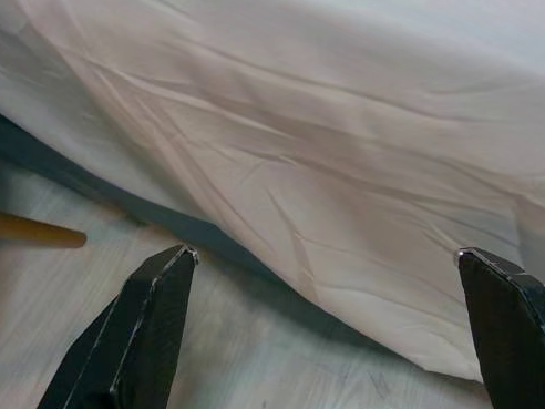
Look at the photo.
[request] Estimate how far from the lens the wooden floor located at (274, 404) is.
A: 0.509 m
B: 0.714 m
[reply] A: 0.509 m
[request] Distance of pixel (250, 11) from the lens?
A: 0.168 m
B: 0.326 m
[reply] A: 0.168 m
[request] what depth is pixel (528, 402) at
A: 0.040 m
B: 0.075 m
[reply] B: 0.075 m
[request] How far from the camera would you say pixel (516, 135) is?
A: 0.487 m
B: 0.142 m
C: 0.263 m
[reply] B: 0.142 m
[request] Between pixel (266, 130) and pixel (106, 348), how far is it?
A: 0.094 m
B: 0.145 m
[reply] B: 0.145 m
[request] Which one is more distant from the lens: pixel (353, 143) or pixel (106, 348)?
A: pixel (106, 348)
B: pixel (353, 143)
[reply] B: pixel (353, 143)
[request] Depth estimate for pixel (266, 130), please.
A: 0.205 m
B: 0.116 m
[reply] A: 0.205 m
